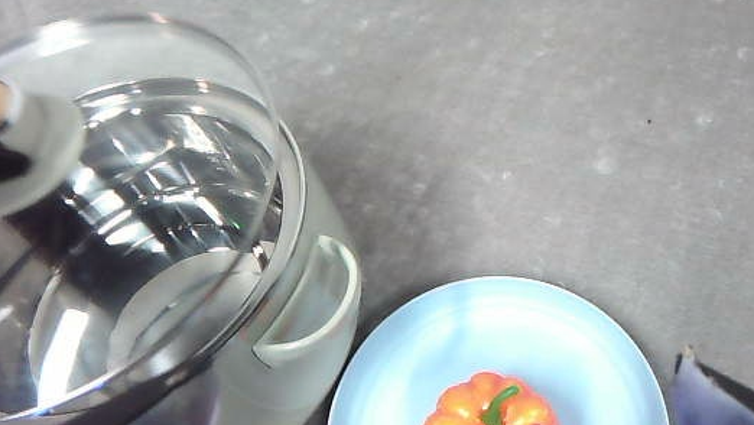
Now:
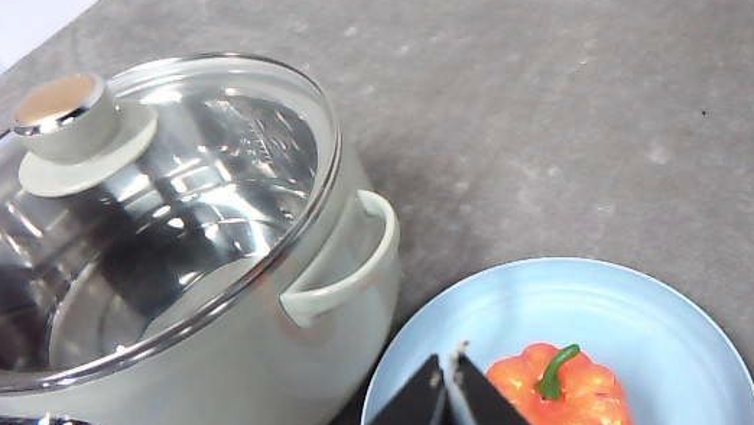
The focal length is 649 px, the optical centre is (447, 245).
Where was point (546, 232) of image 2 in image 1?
[497, 240]
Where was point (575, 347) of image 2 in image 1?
[516, 387]
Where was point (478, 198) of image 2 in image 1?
[435, 201]
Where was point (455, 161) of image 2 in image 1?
[414, 159]
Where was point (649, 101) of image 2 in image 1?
[599, 105]
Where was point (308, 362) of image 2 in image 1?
[278, 391]
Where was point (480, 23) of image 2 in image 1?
[440, 0]
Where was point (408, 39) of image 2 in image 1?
[367, 13]
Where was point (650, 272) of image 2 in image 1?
[589, 287]
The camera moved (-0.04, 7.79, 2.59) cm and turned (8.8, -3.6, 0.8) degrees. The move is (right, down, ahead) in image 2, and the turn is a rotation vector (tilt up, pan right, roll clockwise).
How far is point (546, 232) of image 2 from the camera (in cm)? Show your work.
Match in image 1: (497, 240)
Lens distortion: small
With the camera's turn undone = (497, 240) rotated by (-8.8, 3.6, -0.8) degrees = (540, 340)
Disparity in y = 340 - 232 = 108 px
Pixels from centre = 340 - 245 = 95 px
Depth = (focal length * move down - pixels from centre * move ahead) / disparity = (649 * 7.79 - 95 * 2.59) / 108 = (5055.71 - 246.05) / 108 = 4809.66 / 108 = 44.5 cm
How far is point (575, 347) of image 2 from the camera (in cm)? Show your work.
Match in image 1: (516, 387)
Lens distortion: small
With the camera's turn undone = (516, 387) rotated by (-8.8, 3.6, -0.8) degrees = (565, 496)
Disparity in y = 496 - 347 = 149 px
Pixels from centre = 496 - 245 = 251 px
Depth = (focal length * move down - pixels from centre * move ahead) / disparity = (649 * 7.79 - 251 * 2.59) / 149 = (5055.71 - 650.09) / 149 = 4405.62 / 149 = 29.6 cm
